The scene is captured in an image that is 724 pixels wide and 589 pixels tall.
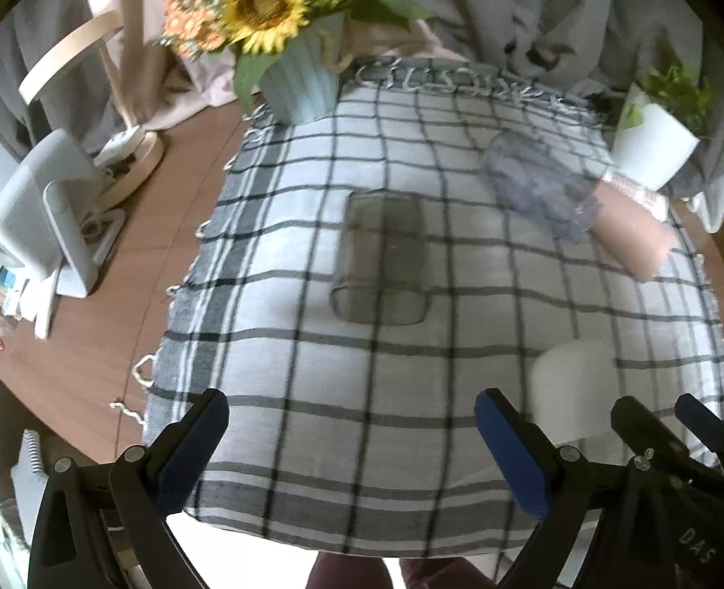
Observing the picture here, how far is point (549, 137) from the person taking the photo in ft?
1.14

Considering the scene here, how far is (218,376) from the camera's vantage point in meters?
0.21

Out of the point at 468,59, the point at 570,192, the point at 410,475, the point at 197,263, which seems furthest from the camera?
the point at 468,59

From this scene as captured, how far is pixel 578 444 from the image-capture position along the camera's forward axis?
0.17m

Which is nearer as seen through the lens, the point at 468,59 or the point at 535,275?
the point at 535,275

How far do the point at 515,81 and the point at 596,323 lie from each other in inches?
16.66

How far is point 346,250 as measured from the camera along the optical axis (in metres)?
0.26

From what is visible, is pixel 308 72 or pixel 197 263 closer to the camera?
pixel 197 263

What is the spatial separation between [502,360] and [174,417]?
0.877 feet

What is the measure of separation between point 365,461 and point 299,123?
40.7cm

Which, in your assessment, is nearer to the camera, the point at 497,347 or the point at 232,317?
the point at 497,347

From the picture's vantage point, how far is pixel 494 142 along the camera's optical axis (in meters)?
0.24

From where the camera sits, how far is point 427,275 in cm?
24.4

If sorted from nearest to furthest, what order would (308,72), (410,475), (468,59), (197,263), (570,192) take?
(410,475) → (570,192) → (197,263) → (308,72) → (468,59)

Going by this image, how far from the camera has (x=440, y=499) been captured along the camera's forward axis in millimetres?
165

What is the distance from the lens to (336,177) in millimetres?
303

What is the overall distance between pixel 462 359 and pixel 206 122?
54.2 centimetres

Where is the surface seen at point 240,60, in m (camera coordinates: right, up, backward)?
(-0.124, 0.250, -0.227)

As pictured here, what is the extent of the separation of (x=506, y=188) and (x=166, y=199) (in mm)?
409

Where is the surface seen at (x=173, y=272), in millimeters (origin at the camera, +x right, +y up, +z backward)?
(-195, 24, -268)

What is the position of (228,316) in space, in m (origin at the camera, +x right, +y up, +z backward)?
(-0.112, -0.018, -0.236)

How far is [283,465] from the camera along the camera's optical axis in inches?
7.13

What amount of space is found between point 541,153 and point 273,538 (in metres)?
0.40
